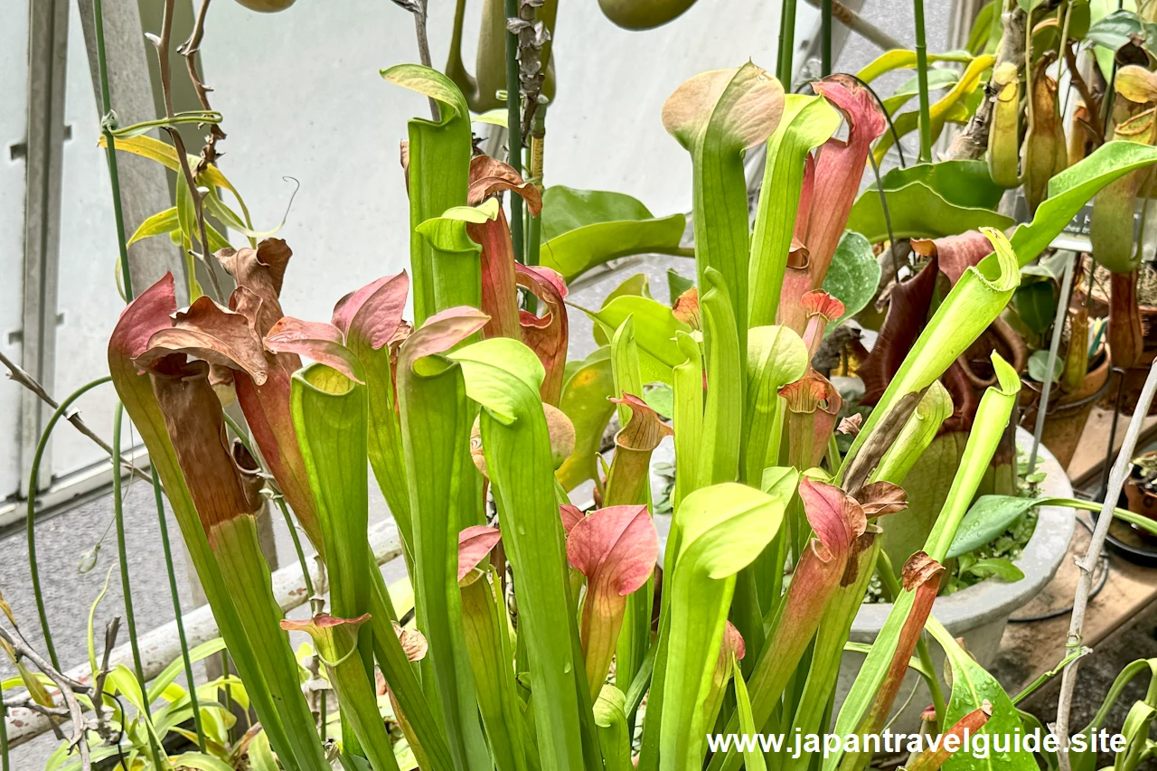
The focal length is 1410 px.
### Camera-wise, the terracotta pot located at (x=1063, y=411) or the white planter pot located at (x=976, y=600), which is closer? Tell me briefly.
The white planter pot is closest.

